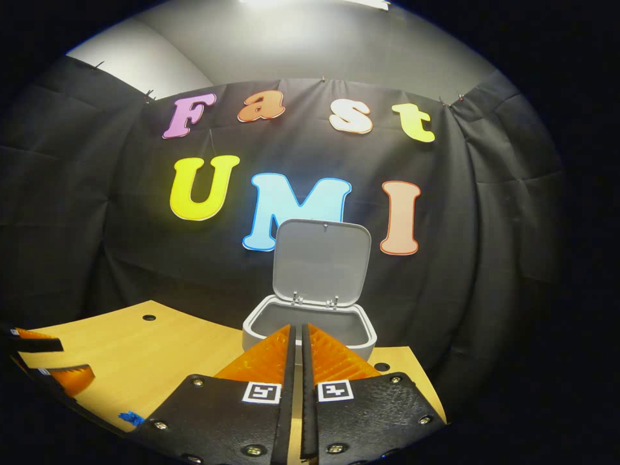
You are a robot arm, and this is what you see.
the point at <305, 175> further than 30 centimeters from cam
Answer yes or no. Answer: yes
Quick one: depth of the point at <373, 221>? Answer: 68.4 centimeters
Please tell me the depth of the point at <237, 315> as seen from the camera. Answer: 68.8 centimeters
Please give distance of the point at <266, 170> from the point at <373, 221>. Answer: 43.5 centimeters
